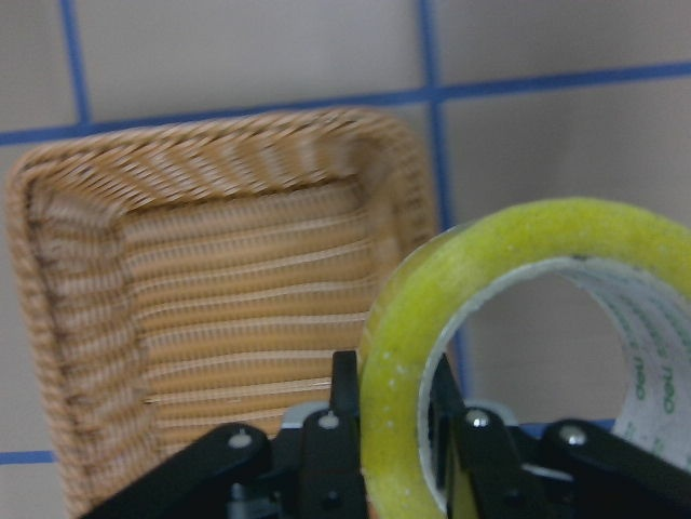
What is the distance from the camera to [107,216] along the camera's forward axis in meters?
0.350

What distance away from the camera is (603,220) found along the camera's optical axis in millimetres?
127

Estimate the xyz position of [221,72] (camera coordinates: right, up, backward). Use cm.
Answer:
(-9.0, 13.4, -35.6)

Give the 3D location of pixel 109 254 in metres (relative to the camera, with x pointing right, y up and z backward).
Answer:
(-0.168, 0.005, -0.353)

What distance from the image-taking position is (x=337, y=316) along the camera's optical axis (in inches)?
13.84

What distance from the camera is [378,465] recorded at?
0.419 feet

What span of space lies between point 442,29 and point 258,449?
0.328 meters

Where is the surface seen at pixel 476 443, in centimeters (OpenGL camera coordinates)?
(2.5, -3.6, -9.9)

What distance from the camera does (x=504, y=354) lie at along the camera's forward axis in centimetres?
35.8

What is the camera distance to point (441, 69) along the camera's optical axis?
0.348 meters

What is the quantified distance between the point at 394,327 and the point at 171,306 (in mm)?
267

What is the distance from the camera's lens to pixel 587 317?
0.354m

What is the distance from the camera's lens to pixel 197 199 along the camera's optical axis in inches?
13.77

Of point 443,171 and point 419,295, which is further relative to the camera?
point 443,171

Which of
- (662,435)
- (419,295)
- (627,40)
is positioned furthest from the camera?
(627,40)

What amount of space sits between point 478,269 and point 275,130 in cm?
19.1

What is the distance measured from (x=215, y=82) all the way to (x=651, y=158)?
309mm

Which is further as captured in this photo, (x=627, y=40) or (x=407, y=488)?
(x=627, y=40)

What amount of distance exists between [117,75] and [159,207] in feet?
0.330

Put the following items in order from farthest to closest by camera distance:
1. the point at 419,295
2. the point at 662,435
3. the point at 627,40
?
the point at 627,40
the point at 662,435
the point at 419,295

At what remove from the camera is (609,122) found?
0.345 meters

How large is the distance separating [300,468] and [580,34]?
35.9cm

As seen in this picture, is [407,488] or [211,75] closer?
[407,488]
